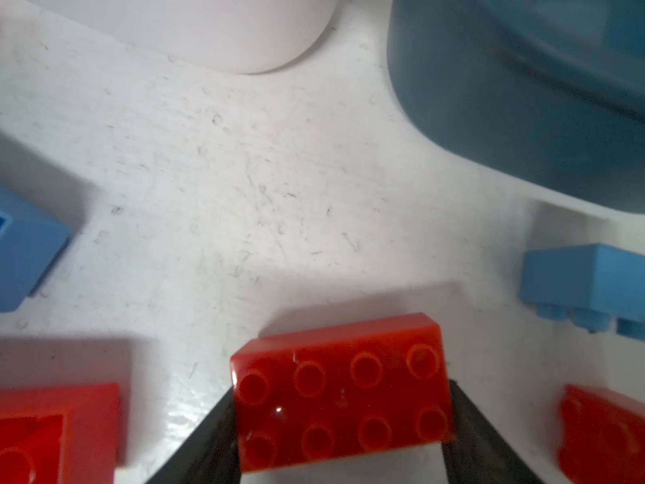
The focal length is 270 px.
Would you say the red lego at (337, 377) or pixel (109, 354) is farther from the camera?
Pixel (109, 354).
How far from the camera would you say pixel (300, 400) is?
About 78 mm.
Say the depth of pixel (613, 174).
About 74 mm.
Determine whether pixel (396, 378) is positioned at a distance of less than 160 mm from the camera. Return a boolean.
True
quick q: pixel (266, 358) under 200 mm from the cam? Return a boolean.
True
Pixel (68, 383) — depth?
About 106 mm.
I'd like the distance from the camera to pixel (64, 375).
About 106 mm.
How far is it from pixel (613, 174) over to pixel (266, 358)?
About 116 mm.
